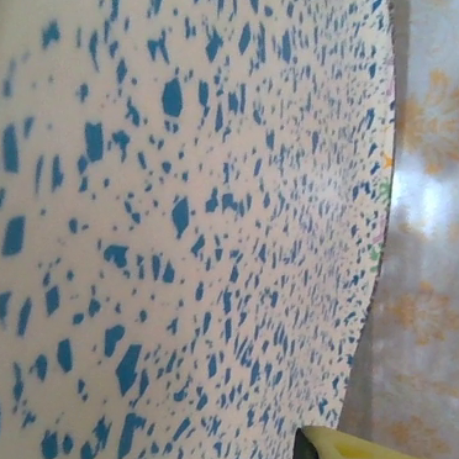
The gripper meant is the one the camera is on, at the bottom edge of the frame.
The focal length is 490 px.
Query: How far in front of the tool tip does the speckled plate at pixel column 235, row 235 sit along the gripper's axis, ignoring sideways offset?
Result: Still 5.1cm.
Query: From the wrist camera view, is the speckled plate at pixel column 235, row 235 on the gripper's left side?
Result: no
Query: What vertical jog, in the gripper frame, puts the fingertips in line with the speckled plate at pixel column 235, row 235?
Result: Shift 2.5cm up.
